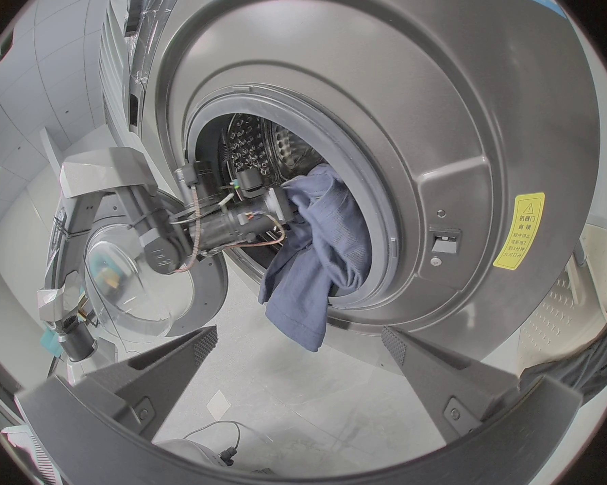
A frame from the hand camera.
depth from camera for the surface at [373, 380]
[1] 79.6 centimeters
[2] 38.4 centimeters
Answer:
2
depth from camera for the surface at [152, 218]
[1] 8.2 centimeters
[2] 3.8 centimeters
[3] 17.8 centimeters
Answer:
3
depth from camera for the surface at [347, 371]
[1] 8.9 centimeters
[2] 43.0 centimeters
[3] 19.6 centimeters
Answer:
2
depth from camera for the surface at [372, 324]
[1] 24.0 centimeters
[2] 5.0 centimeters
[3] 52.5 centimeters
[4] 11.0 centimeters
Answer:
1
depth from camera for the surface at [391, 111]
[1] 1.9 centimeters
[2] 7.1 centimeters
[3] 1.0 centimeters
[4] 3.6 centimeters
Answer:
2
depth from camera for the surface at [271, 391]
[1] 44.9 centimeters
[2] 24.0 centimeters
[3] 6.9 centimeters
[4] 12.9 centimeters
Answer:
1
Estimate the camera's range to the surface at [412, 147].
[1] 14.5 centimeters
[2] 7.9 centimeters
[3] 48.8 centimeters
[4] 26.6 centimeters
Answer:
2
